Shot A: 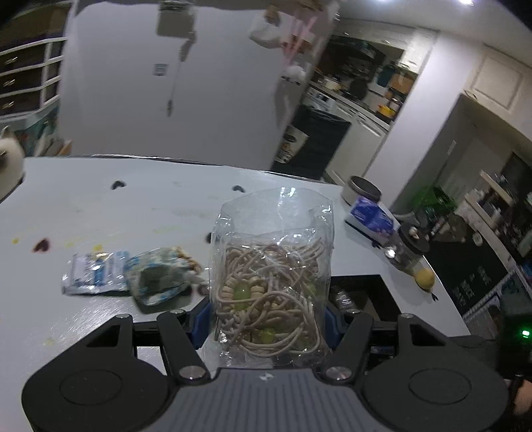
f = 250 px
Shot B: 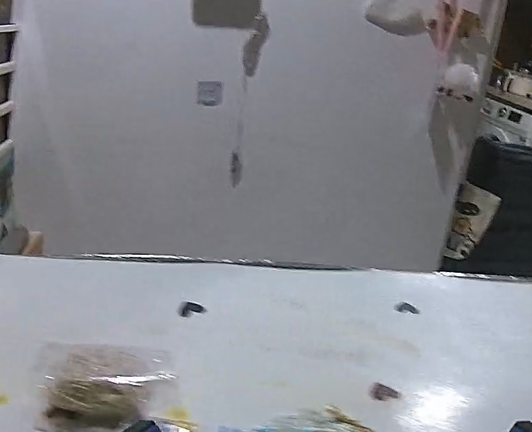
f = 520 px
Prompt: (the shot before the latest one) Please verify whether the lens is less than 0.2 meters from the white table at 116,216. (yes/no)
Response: No

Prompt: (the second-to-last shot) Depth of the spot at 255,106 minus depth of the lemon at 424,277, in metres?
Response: 0.547 meters

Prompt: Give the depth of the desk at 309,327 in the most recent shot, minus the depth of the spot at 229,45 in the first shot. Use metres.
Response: -0.245 meters

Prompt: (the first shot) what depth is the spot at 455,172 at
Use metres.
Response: 1.638 meters

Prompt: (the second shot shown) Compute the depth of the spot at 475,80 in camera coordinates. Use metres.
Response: 1.168 meters

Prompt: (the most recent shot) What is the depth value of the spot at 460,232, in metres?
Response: 1.436 meters

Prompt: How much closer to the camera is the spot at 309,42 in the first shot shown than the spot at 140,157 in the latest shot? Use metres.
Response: 0.379 meters

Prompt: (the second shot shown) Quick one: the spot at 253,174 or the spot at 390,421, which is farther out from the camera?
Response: The spot at 253,174

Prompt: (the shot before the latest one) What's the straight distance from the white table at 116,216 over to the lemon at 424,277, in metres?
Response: 0.668 meters

